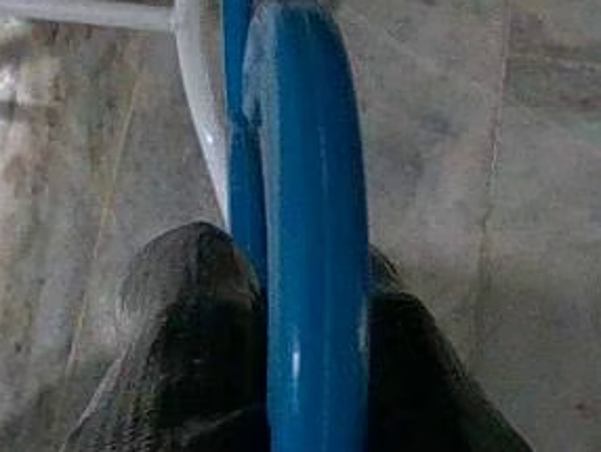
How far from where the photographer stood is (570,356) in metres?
0.69

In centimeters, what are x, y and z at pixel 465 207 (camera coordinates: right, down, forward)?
(13.3, -1.5, 72.1)

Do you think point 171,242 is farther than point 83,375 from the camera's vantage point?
No

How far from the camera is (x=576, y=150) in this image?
74.5 centimetres

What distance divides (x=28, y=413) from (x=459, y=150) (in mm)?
411

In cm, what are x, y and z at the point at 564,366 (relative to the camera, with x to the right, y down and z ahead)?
(20.3, 11.0, 68.9)

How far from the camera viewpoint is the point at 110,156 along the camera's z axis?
705mm

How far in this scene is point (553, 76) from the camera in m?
0.76

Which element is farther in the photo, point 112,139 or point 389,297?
point 112,139

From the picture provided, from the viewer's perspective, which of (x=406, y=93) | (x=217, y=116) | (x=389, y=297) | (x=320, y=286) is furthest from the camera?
(x=406, y=93)

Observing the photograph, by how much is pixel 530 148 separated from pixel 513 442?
0.70 m

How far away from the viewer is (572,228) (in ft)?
2.37

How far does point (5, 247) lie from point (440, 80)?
0.39 metres

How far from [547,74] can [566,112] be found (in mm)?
37

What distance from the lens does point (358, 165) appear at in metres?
0.06

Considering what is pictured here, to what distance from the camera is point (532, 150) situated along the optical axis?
0.74m

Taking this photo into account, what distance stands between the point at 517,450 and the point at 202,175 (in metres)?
0.65

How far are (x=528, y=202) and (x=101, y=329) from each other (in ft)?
1.19

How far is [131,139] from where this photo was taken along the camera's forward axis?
2.333ft

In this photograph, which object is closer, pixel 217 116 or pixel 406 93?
pixel 217 116

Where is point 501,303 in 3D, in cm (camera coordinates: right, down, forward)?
(15.7, 6.2, 70.0)

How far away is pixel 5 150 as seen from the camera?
701 millimetres

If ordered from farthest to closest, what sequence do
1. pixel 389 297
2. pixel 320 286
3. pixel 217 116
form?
1. pixel 217 116
2. pixel 389 297
3. pixel 320 286
